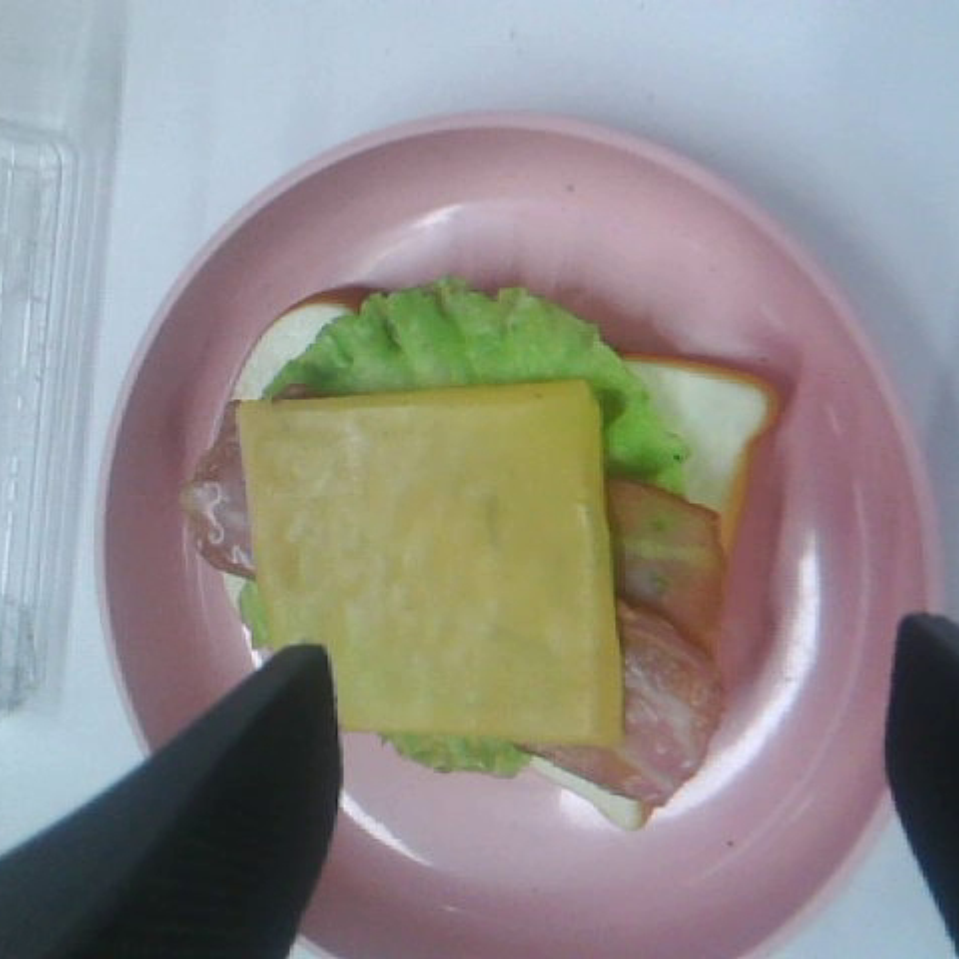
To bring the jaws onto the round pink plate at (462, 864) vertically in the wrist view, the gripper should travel 125 mm down.
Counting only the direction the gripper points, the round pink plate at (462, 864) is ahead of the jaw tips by 106 mm.
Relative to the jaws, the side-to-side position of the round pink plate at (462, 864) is 32 mm left.
